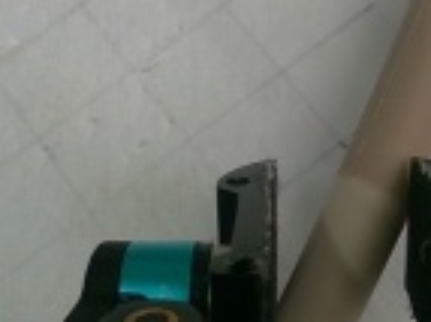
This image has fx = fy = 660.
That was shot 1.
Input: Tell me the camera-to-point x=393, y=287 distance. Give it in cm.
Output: 12.0
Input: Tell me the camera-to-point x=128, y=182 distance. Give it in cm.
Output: 13.3
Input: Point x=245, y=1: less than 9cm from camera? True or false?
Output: False.
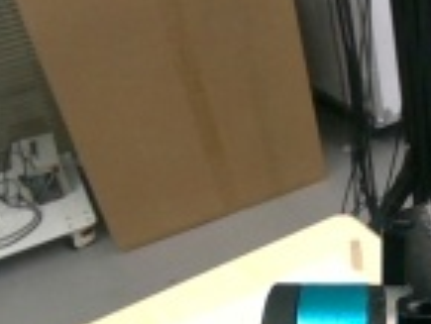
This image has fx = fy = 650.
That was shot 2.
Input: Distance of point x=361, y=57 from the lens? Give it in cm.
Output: 146.2
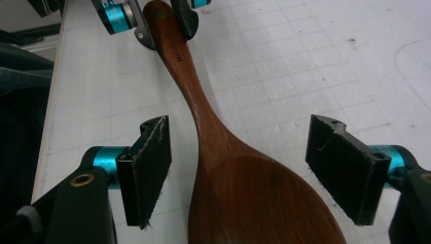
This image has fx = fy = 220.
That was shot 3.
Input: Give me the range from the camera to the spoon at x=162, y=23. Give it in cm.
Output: 14.9
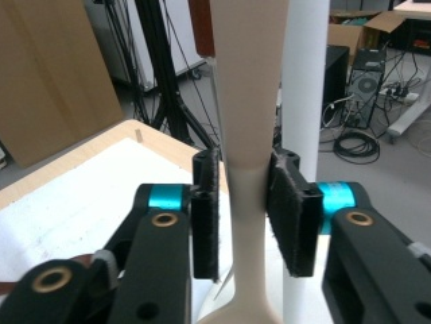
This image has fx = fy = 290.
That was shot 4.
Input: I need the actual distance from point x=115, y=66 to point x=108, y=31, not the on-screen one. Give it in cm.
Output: 26.5
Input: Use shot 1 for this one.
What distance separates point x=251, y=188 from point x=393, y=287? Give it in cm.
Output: 4.9
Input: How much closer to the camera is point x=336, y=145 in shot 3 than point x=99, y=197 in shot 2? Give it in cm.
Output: 197.4
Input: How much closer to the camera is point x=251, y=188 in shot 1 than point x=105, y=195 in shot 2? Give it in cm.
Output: 197.3
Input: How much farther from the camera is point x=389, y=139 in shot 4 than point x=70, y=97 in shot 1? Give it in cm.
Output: 139.2
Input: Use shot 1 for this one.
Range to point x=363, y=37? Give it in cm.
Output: 13.4
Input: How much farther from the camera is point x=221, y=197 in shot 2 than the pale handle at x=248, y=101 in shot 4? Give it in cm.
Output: 207.1
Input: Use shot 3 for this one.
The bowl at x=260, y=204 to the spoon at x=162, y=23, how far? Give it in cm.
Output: 12.7
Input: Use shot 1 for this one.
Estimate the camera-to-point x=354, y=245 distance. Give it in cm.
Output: 9.1
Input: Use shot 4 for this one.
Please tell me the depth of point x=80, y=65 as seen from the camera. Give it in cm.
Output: 175.6
